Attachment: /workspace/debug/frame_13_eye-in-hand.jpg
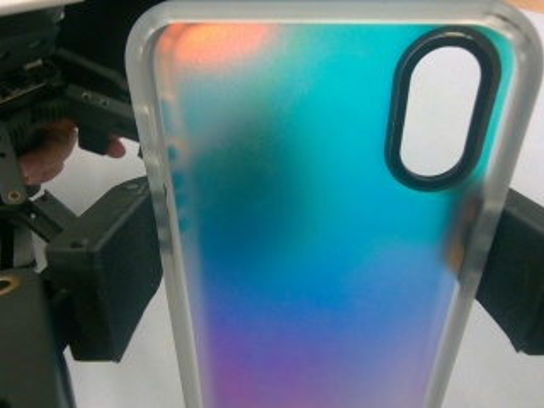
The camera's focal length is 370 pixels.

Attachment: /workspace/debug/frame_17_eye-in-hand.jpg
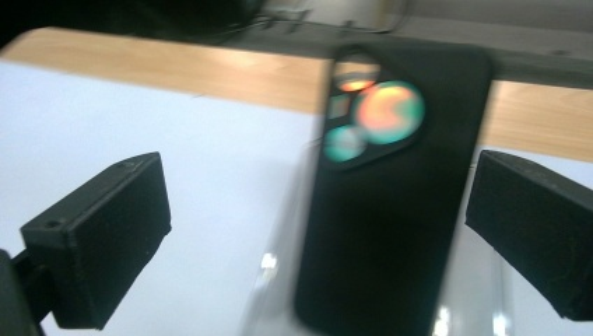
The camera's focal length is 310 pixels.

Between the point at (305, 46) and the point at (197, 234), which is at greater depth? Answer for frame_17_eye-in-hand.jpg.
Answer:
point at (305, 46)
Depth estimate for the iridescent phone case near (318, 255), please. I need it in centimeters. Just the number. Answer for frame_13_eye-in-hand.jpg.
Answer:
8.1
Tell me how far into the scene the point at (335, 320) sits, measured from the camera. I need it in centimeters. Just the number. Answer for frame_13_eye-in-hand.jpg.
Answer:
9.0
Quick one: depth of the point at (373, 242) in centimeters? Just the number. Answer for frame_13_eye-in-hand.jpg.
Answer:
7.9
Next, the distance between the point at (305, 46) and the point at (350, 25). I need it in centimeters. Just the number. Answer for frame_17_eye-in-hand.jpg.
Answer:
24.4
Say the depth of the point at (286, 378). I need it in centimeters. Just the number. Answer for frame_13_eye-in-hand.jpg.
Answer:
10.1
